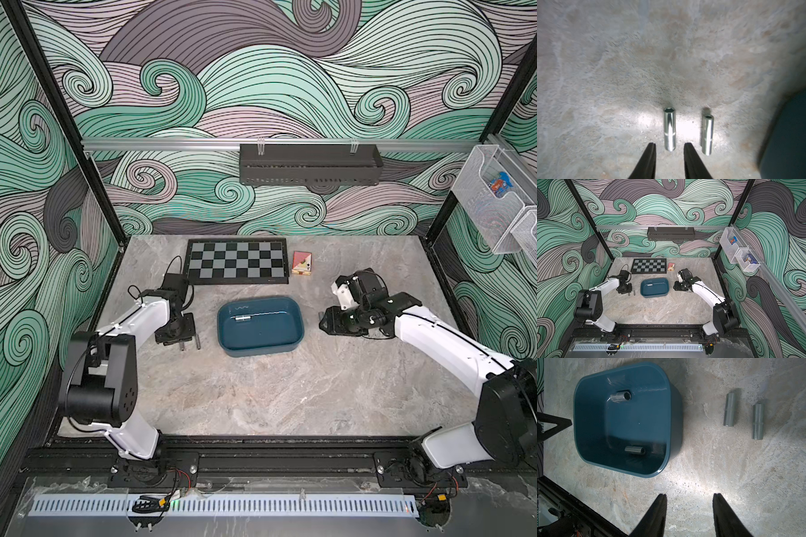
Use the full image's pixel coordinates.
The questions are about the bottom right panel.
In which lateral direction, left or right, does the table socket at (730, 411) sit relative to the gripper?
Right.
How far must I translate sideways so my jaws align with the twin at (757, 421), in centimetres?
9.7 centimetres to the right.
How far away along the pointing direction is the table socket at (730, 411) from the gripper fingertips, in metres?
0.104 metres.
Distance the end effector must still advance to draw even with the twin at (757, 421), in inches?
3.5 inches.
